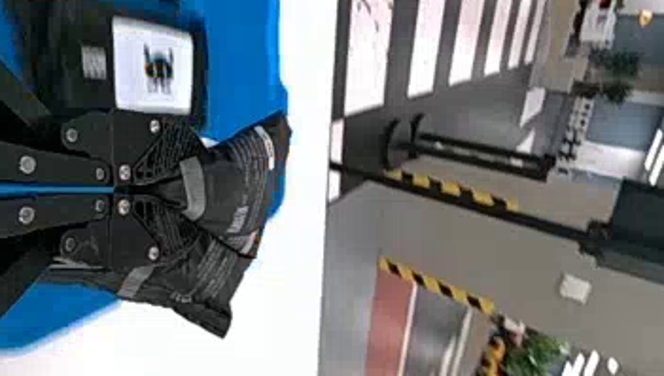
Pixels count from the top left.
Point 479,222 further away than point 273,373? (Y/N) Y
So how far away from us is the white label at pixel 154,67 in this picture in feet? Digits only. 0.9
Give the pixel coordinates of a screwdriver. not found
